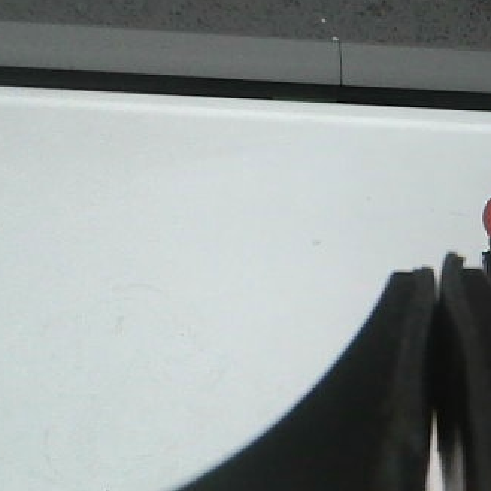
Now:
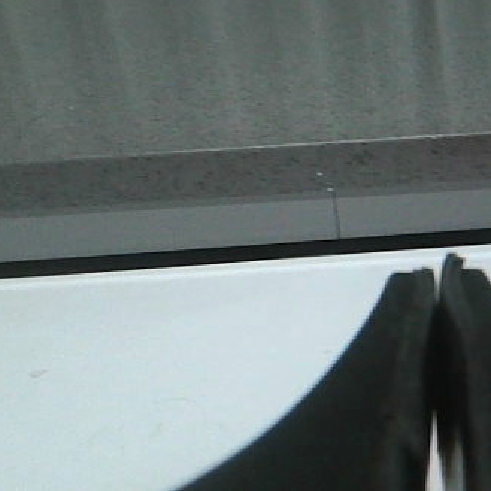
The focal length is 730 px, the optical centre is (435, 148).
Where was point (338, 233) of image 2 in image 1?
[341, 80]
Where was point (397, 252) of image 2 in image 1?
[410, 111]
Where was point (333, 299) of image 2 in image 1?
[330, 170]
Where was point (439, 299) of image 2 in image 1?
on the gripper
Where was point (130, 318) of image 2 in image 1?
[97, 165]
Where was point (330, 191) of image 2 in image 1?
[335, 40]
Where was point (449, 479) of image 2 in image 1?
on the gripper
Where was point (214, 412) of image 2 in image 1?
[189, 312]
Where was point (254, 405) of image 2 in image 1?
[234, 308]
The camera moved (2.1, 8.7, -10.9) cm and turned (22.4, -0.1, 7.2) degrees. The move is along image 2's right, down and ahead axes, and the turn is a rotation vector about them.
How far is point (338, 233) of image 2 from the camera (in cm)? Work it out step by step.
Match in image 1: (341, 80)
Lens distortion: small
Without the rotation = (341, 80) rotated by (-22.4, 0.1, -7.2) degrees = (349, 385)
Shift in y = 385 - 233 = 152 px
Pixels from centre = 385 - 148 = 237 px
Depth = (focal length * move down - pixels from centre * move ahead) / shift = (730 * 8.7 - 237 * (-10.9)) / 152 = (6351 - (-2583.3)) / 152 = 8934.3 / 152 = 58.8 cm
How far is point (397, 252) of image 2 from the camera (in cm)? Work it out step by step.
Match in image 1: (410, 111)
Lens distortion: small
Without the rotation = (410, 111) rotated by (-22.4, 0.1, -7.2) degrees = (424, 409)
Shift in y = 409 - 252 = 157 px
Pixels from centre = 409 - 148 = 261 px
Depth = (focal length * move down - pixels from centre * move ahead) / shift = (730 * 8.7 - 261 * (-10.9)) / 157 = (6351 - (-2844.9)) / 157 = 9195.9 / 157 = 58.6 cm
